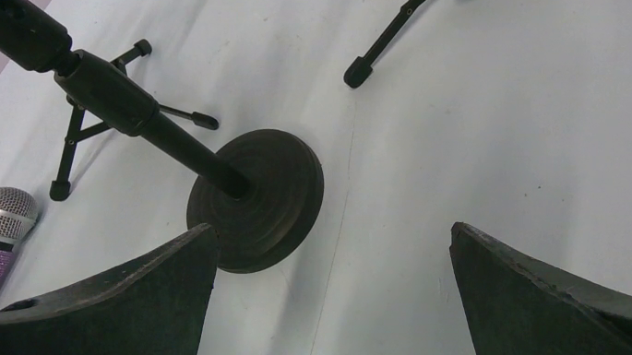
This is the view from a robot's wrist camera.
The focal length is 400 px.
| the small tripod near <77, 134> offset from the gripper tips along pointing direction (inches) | 8 |
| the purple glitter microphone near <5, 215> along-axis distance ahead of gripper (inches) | 5 |
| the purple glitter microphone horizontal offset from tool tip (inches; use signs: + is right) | -12 |
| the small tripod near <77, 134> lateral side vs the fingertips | left |
